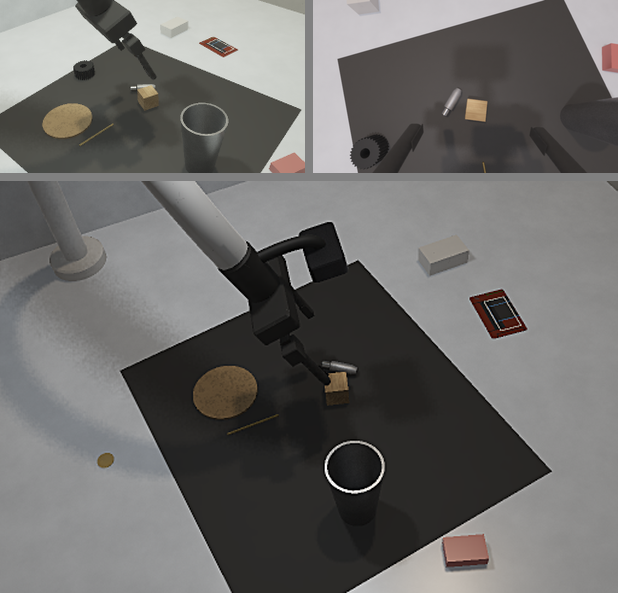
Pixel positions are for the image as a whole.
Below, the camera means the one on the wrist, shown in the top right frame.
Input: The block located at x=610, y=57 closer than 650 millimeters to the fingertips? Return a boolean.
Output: true
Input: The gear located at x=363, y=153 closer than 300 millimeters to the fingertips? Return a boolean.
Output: true
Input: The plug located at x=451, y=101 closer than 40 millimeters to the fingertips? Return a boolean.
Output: false
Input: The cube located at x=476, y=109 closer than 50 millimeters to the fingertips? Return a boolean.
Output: false
